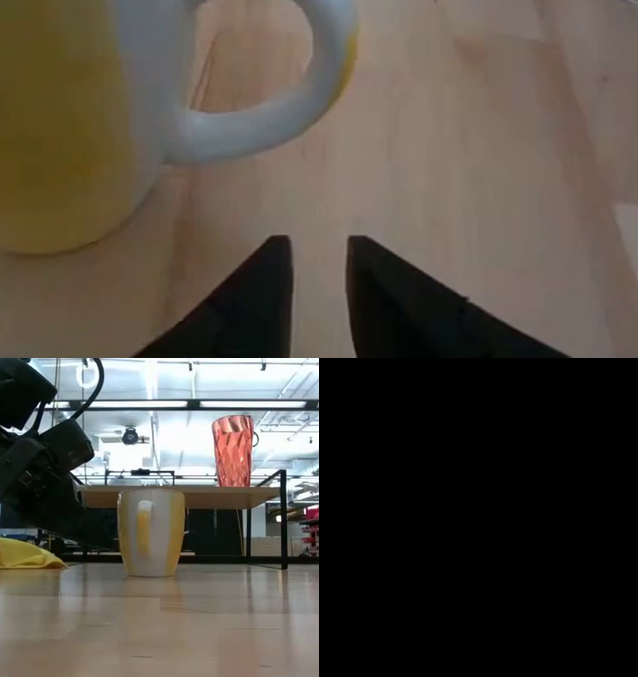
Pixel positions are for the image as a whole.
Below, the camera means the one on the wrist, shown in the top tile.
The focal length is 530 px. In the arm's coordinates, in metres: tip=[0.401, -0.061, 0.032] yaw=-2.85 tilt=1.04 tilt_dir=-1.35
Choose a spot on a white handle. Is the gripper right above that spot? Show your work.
White handle: pixel (276, 41)
Going straight down, the gripper lands at: (300, 342)
Offset right in the picture ≈ -0.008 m
Offset up in the picture ≈ 0.117 m
Picture right, in the arm's axes = (cos(yaw), sin(yaw)) = (cos(-2.85), sin(-2.85)) = (-0.958, -0.287)
Picture up, in the arm's axes = (-sin(yaw), cos(yaw)) = (0.287, -0.958)
Move = offset right * picture right + offset up * picture up = -0.008 * (-0.958, -0.287) + 0.117 * (0.287, -0.958) = (0.041, -0.110) m
Goal = tip + move = (0.401, -0.061) + (0.041, -0.110) = (0.442, -0.171) m
Distance to move = sqrt(0.041^2 + (-0.110)^2) = 0.117 m
Lined up (within 0.02 m)? 0.117 >= 0.02, so no
